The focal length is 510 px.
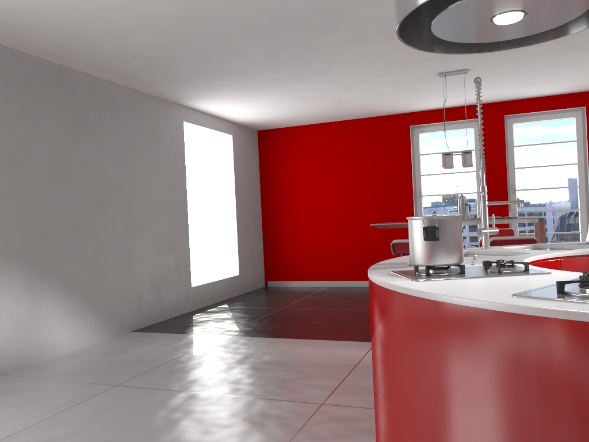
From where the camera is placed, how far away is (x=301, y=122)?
26.1 feet

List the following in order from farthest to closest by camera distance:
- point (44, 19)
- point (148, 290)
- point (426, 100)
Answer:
point (426, 100), point (148, 290), point (44, 19)

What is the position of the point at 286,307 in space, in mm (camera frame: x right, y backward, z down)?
(-105, -6405, 1080)

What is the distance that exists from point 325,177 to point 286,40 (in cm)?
392

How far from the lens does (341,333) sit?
4.80m

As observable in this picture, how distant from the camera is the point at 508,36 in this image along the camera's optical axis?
65.5 inches

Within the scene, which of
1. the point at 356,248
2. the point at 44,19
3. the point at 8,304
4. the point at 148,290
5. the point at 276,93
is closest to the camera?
the point at 44,19

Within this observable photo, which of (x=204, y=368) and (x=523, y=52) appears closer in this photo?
(x=204, y=368)

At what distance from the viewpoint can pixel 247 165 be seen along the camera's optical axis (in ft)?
26.5

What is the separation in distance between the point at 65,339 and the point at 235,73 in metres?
2.99

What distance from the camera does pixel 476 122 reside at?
24.2 feet

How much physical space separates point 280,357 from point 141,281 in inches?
85.8

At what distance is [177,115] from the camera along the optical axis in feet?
20.8

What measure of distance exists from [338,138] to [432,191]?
1663 mm

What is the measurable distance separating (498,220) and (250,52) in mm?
2882

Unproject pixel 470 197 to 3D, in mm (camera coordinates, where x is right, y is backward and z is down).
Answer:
(2566, -7424, -347)

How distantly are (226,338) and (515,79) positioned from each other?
173 inches

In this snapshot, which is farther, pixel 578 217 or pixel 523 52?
pixel 578 217

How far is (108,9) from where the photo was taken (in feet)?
11.5

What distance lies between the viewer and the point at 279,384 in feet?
11.1

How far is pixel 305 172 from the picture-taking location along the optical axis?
26.9 ft

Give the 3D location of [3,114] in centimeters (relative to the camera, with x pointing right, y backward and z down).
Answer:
(-232, -405, -85)

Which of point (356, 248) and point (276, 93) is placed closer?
point (276, 93)
